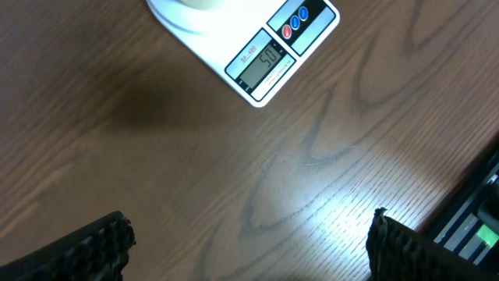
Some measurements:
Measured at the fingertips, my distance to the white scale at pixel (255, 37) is 9.7 inches.
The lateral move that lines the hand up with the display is 0.5 inches to the right.
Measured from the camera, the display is 11.5 inches away.
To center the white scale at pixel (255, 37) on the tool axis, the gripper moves 0.2 inches to the right and 2.0 inches up.
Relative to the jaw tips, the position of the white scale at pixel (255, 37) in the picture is higher.
